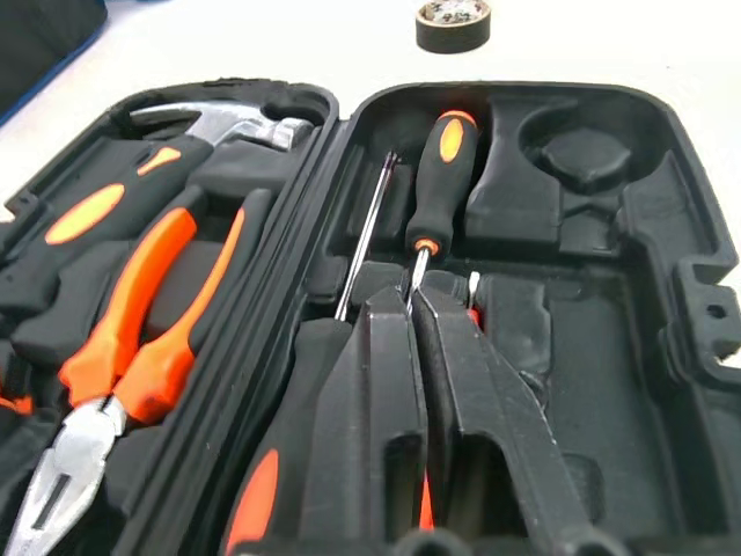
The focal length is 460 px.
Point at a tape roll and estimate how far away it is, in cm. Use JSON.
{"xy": [452, 26], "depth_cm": 30.0}
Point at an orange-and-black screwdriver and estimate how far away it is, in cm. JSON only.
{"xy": [448, 155], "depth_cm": 19.3}
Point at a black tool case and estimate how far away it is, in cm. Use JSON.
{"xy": [593, 232], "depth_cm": 17.1}
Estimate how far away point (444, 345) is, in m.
0.071
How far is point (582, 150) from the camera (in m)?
0.195
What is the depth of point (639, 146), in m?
0.192
